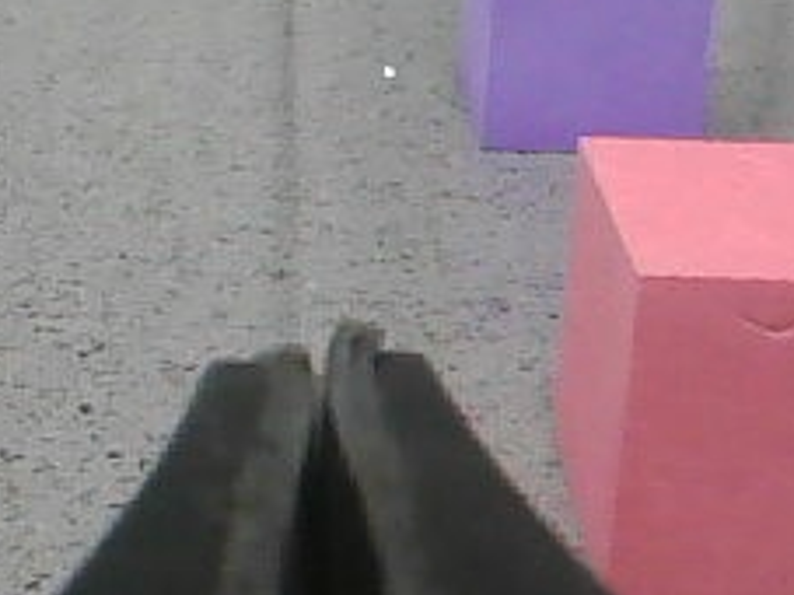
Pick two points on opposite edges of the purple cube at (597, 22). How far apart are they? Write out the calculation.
Actual span ≈ 6.8 cm
Opposite edges: (463, 22), (711, 22)
Span in pixels = 711 − 463 = 248 px
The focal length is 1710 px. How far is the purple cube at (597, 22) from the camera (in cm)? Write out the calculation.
Distance = focal length × actual span ÷ span in pixels = 1710 × 6.8 ÷ 248 = 46.9 cm
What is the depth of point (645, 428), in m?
0.27
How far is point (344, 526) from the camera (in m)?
0.10
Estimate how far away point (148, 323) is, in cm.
36.7
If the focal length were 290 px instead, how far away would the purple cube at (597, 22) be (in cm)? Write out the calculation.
Distance = focal length × actual span ÷ span in pixels = 290 × 6.8 ÷ 248 = 8.0 cm
